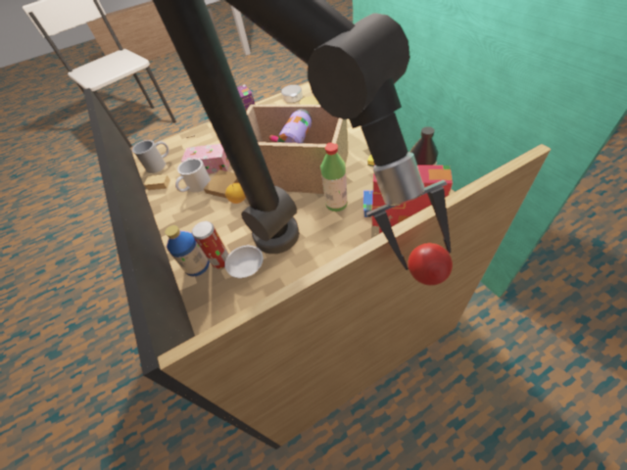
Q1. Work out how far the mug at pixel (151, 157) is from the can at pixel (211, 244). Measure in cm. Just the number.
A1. 53.1

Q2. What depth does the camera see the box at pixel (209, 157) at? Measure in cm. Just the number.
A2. 105.2

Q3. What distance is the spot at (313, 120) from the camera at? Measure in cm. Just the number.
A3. 100.5

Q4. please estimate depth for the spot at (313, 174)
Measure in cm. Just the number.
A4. 92.1

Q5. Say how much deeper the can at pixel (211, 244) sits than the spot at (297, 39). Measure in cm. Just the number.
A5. 35.3

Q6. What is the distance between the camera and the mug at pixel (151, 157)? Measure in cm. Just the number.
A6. 109.6

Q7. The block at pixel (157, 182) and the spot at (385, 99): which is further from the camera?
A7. block at pixel (157, 182)

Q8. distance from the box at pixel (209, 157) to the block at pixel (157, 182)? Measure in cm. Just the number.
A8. 19.0

